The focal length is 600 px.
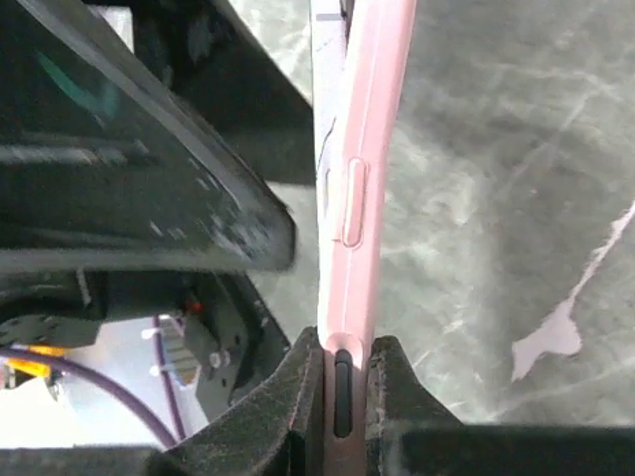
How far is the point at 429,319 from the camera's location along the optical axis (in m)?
0.238

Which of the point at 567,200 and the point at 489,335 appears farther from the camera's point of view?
the point at 489,335

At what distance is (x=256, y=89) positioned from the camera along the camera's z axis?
19.9 centimetres

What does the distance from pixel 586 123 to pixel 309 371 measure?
120 mm

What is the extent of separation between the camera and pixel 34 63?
12.7 cm

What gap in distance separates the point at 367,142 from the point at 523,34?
0.102 m

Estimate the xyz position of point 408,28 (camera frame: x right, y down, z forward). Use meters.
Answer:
(0.019, -0.043, 0.123)

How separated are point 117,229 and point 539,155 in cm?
13.0

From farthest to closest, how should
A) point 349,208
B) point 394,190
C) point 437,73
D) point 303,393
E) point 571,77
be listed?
point 394,190 → point 437,73 → point 571,77 → point 349,208 → point 303,393

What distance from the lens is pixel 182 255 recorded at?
0.450 feet

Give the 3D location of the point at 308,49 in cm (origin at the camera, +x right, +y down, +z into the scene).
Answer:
(-0.3, -9.1, 29.6)

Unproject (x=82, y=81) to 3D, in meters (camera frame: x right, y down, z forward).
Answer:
(-0.047, -0.032, 0.128)

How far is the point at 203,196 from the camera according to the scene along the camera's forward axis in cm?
13.3

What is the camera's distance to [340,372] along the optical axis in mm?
120

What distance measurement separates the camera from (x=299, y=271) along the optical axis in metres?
0.321

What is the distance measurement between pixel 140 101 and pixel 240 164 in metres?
0.024

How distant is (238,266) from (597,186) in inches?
4.33

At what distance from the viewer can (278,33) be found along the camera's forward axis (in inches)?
12.54

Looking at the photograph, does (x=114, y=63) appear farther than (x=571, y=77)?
No

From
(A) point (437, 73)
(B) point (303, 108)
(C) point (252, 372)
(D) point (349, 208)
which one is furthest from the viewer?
(C) point (252, 372)

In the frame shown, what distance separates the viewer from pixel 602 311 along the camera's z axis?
173mm

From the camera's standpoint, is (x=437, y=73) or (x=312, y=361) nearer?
(x=312, y=361)
